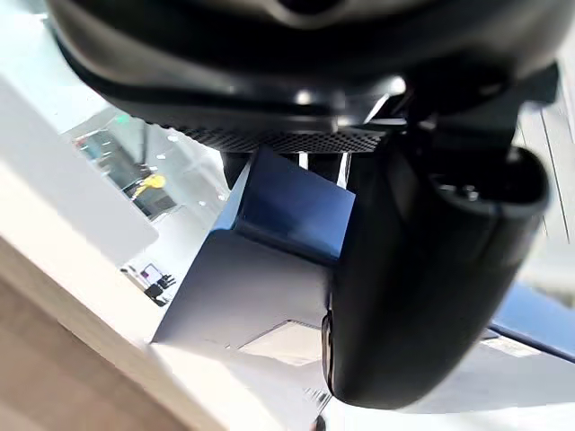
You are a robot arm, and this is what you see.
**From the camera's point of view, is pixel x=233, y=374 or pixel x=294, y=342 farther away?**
It's pixel x=233, y=374.

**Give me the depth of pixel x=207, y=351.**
Close to 139 mm.

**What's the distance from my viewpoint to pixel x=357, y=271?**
Roughly 60 mm.

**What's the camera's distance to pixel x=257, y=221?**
The depth is 75 mm.

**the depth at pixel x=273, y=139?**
Around 75 mm.

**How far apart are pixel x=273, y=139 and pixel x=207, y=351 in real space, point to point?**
Close to 116 mm.

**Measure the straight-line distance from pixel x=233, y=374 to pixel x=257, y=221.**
It comes to 121 mm.

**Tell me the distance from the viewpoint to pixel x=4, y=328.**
Close to 168 mm.

